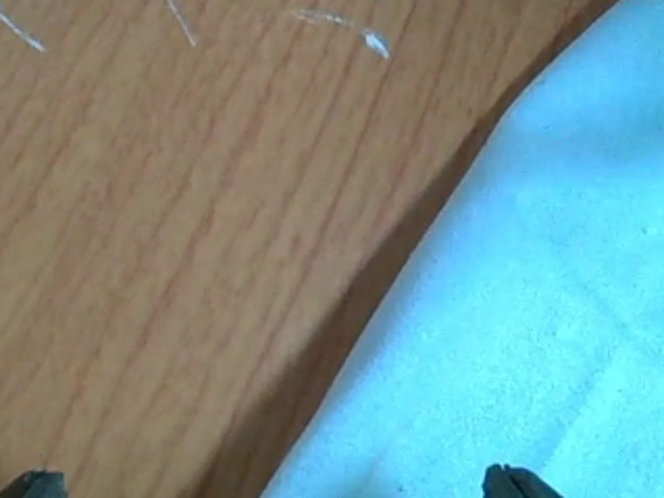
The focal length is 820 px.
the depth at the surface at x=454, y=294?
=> 4.8 inches
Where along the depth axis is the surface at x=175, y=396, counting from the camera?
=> 4.3 inches
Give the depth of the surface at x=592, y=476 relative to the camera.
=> 4.8 inches
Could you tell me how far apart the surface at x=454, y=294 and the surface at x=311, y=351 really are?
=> 0.9 inches
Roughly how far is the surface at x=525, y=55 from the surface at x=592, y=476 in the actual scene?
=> 2.7 inches
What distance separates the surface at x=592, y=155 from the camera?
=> 5.3 inches
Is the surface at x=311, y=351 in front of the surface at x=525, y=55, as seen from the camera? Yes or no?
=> yes
